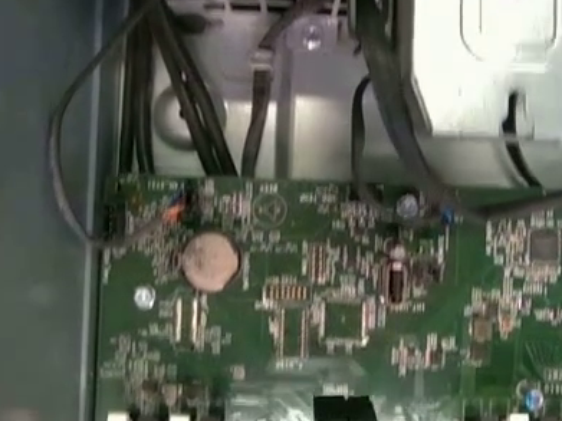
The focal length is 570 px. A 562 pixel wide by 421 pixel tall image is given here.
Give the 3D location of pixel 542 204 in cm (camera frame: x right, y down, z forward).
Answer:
(9.4, -0.2, 19.9)

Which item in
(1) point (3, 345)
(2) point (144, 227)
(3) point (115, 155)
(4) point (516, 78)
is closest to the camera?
(4) point (516, 78)

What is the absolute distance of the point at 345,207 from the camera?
0.683 feet

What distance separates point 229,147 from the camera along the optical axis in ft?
0.736

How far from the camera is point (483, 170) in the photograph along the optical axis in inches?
8.63

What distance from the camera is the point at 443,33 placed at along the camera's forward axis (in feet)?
0.411

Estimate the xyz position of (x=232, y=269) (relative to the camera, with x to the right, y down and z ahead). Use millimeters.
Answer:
(-17, 20, 203)

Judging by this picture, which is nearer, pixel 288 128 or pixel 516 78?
pixel 516 78

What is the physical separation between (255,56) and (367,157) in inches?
2.29

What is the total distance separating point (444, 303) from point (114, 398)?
0.408 ft

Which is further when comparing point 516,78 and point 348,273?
point 348,273

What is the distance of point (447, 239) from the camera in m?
0.208

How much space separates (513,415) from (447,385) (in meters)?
0.025

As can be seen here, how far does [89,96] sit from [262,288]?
90mm

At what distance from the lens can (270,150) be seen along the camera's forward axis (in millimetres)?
222

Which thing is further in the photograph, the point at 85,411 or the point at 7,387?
the point at 85,411

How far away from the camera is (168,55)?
0.215m

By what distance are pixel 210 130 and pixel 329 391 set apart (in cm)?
10.7

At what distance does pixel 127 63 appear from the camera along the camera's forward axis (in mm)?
222

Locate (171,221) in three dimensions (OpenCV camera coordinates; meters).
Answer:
(-0.039, 0.004, 0.209)

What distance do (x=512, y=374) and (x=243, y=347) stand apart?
0.100m

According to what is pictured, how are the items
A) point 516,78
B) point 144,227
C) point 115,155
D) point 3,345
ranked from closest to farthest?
point 516,78, point 3,345, point 144,227, point 115,155

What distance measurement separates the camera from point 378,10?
143 millimetres
